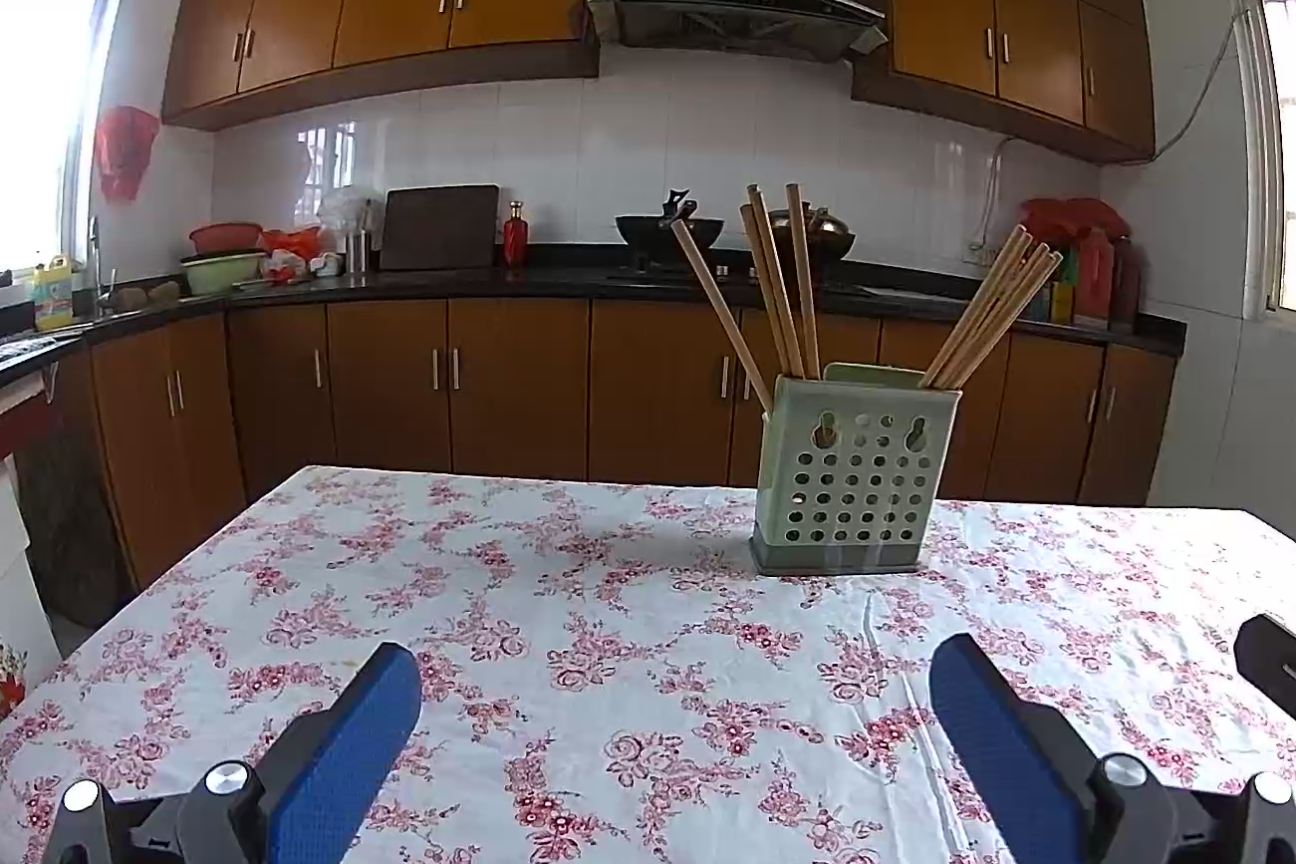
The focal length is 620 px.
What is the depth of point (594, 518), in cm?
48.7
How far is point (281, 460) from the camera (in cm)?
158.5
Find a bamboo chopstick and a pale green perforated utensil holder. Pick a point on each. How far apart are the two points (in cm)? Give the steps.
Bamboo chopstick: at (747, 213), depth ~ 31.2 cm
Pale green perforated utensil holder: at (853, 447), depth ~ 39.5 cm
Gap in the image plane ~ 14.7 cm
Depth gap = 39.5 - 31.2 = 8.3 cm
Total distance = sqrt(gap in the image plane**2 + depth gap**2) = sqrt(14.7**2 + 8.3**2) = 16.9 cm
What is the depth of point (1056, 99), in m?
1.455
